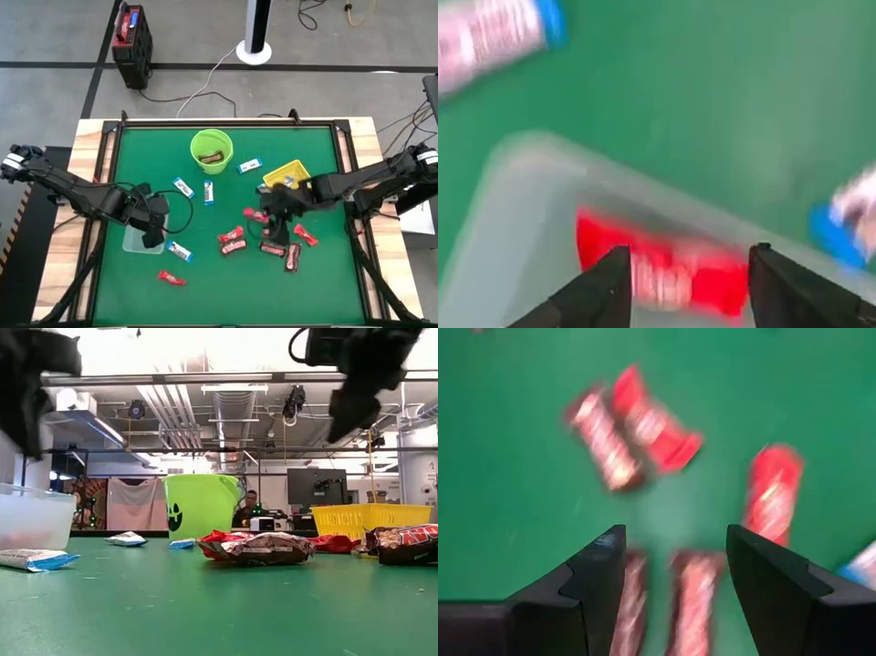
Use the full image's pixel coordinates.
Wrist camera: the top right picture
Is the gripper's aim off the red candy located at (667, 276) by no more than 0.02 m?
No.

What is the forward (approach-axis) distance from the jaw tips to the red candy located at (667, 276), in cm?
6.2 cm.

